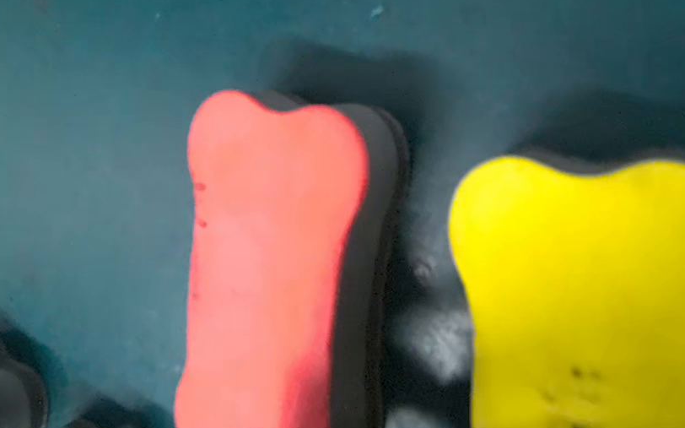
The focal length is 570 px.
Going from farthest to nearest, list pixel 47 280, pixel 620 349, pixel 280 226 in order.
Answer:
pixel 47 280 > pixel 280 226 > pixel 620 349

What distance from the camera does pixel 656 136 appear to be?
3.60 inches

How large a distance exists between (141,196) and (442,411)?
0.085m

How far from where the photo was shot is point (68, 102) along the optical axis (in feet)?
0.493

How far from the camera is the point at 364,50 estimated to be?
11.0 centimetres

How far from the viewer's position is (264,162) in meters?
0.100

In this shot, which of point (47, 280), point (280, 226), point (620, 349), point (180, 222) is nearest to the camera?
point (620, 349)

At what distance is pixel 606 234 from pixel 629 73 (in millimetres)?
30

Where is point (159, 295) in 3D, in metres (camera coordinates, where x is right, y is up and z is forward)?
(-0.047, -0.019, 0.144)

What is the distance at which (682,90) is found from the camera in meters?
0.089

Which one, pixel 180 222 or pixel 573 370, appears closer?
pixel 573 370

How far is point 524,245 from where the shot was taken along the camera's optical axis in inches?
3.23

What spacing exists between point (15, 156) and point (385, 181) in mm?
122

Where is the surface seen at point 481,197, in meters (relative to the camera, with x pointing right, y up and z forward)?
(0.020, 0.003, 0.084)

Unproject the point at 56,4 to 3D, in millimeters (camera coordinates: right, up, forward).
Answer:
(-79, 54, 147)

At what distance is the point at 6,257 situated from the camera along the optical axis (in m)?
0.171

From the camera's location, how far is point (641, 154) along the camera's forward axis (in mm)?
93

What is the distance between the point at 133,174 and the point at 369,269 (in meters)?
0.072

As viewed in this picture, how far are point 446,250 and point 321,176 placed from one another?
0.095ft

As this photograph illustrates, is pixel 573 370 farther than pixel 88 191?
No

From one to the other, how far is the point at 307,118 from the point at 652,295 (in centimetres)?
5.6

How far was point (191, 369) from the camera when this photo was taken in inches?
4.51

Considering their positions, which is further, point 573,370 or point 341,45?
point 341,45
